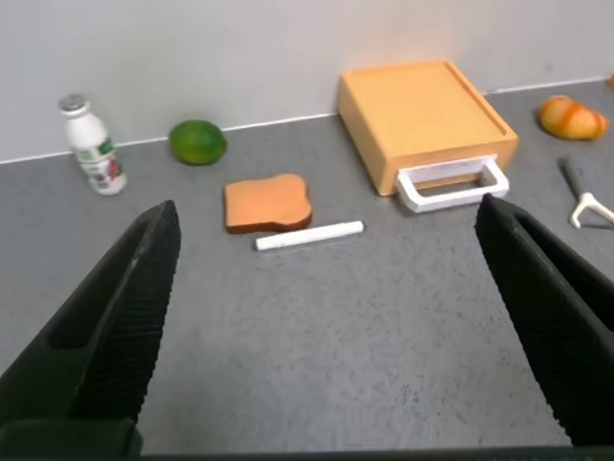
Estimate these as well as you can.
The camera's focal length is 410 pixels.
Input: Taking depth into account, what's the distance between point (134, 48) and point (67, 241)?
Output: Roughly 277 mm.
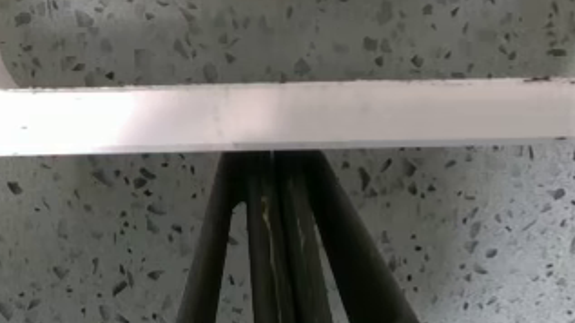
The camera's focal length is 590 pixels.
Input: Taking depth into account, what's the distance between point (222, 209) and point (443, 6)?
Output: Roughly 74 mm.
